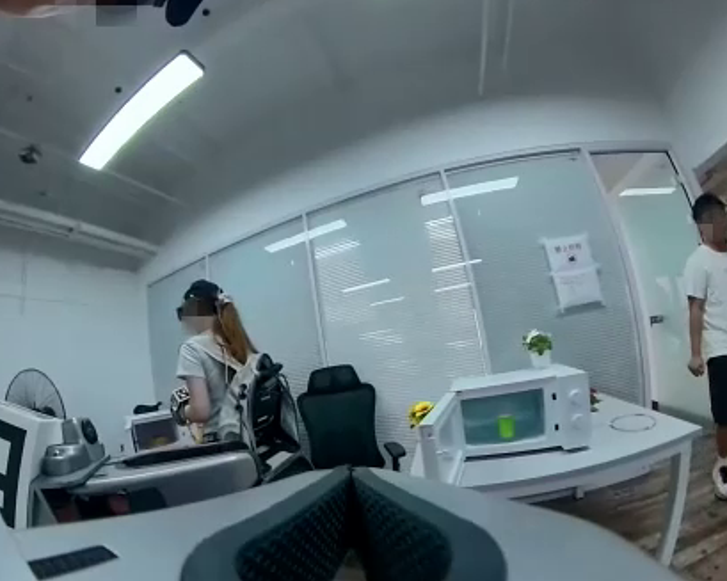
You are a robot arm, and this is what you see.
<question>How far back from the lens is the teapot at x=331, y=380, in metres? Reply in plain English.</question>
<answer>This photo doesn't show any teapot.</answer>
